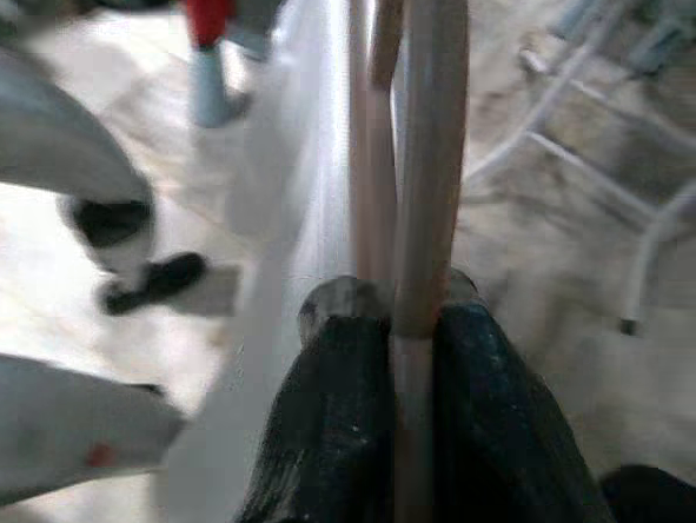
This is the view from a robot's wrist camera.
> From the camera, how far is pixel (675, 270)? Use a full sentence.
The estimated depth of pixel (675, 270) from the camera is 101.5 cm.
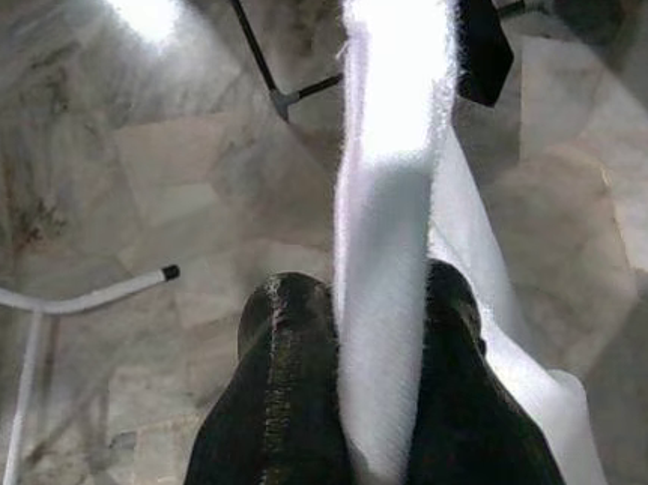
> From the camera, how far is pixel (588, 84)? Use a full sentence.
The estimated depth of pixel (588, 84) from the camera is 104.6 cm.
